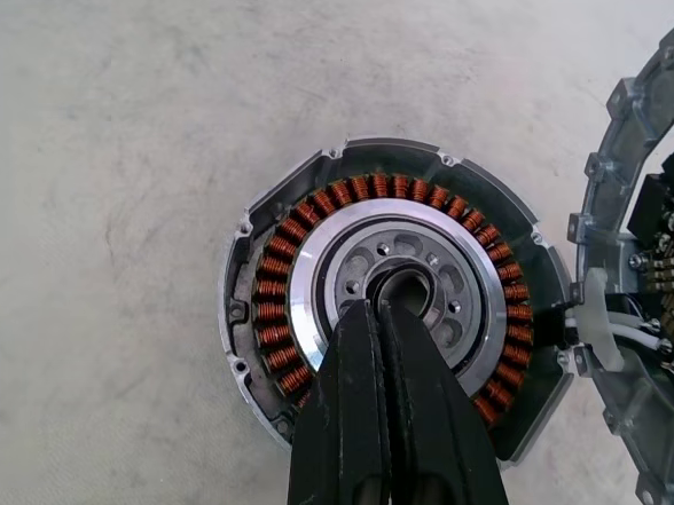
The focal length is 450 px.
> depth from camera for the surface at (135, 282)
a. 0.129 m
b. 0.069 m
a
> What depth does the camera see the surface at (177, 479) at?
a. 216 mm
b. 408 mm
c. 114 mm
c
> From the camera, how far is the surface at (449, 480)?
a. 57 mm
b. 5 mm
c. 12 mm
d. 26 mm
a
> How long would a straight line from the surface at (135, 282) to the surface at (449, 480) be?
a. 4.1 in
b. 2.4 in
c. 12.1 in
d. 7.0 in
a
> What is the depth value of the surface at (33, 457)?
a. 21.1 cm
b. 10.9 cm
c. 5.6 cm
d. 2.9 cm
b
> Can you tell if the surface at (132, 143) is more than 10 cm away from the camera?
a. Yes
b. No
a
